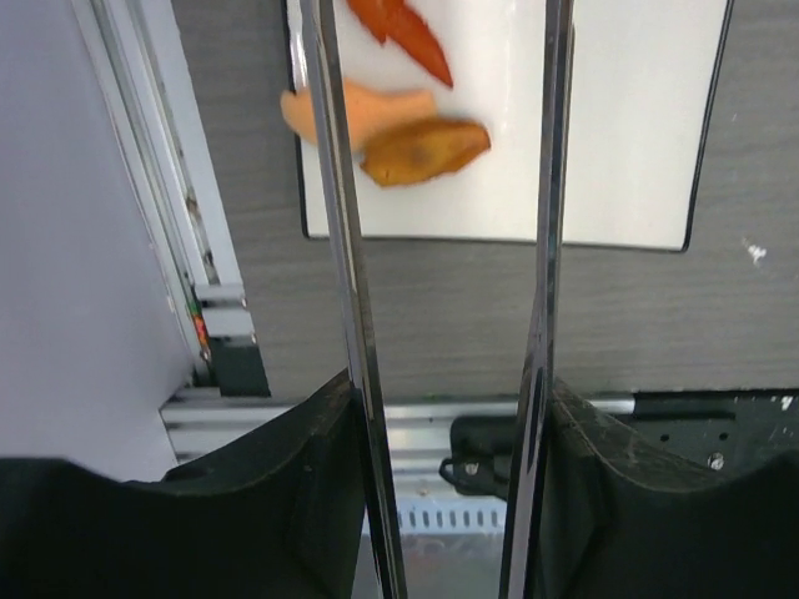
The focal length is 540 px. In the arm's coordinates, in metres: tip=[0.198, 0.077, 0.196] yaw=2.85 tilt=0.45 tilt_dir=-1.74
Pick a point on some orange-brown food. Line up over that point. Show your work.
Orange-brown food: pixel (426, 149)
Where the gripper would land: (470, 209)
Gap right in the picture ≈ -0.023 m
Gap up in the picture ≈ 0.035 m
Picture right, in the arm's axes = (cos(yaw), sin(yaw)) = (cos(2.85), sin(2.85)) = (-0.958, 0.287)
Picture up, in the arm's axes = (-sin(yaw), cos(yaw)) = (-0.287, -0.958)
Move = gap right * picture right + gap up * picture up = -0.023 * (-0.958, 0.287) + 0.035 * (-0.287, -0.958) = (0.012, -0.040) m
New position = tip + move = (0.198, 0.077) + (0.012, -0.040) = (0.210, 0.037) m
Length of the move = sqrt(0.012^2 + (-0.040)^2) = 0.042 m
Lined up already (within 0.02 m)? 0.042 >= 0.02, so no
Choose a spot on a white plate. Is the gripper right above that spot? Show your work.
White plate: pixel (647, 40)
Where the gripper would land: (470, 209)
Gap right in the picture ≈ 0.086 m
Gap up in the picture ≈ 0.086 m
Picture right, in the arm's axes = (cos(yaw), sin(yaw)) = (cos(2.85), sin(2.85)) = (-0.958, 0.287)
Picture up, in the arm's axes = (-sin(yaw), cos(yaw)) = (-0.287, -0.958)
Move = gap right * picture right + gap up * picture up = 0.086 * (-0.958, 0.287) + 0.086 * (-0.287, -0.958) = (-0.107, -0.058) m
New position = tip + move = (0.198, 0.077) + (-0.107, -0.058) = (0.091, 0.019) m
Length of the move = sqrt((-0.107)^2 + (-0.058)^2) = 0.122 m
Lined up (within 0.02 m)? 0.122 >= 0.02, so no
